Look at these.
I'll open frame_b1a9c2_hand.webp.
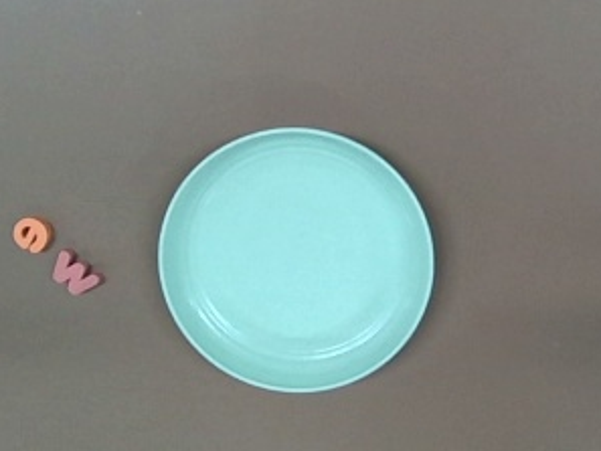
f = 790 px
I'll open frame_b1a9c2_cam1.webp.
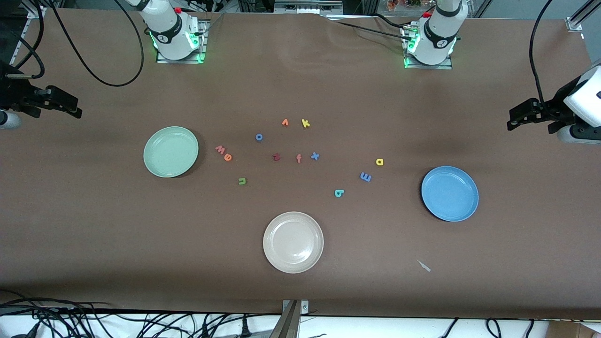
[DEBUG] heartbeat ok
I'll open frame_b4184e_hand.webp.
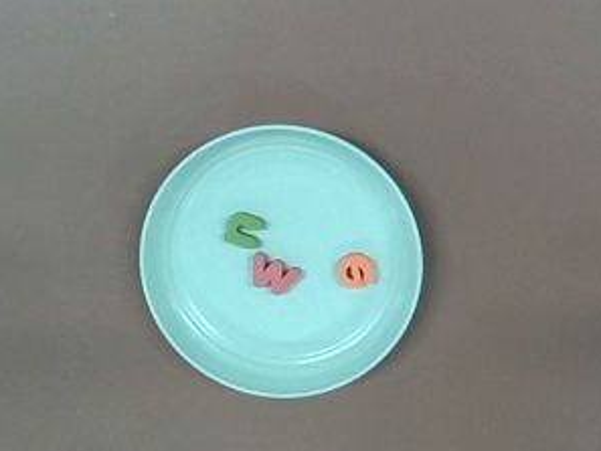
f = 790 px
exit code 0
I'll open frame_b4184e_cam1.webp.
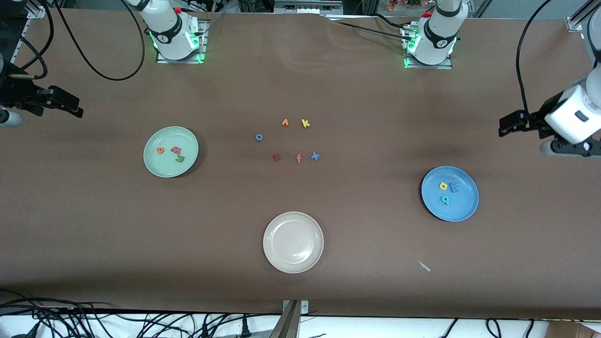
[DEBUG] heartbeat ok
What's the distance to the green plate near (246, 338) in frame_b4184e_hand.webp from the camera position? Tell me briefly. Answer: It's about 58 cm away.
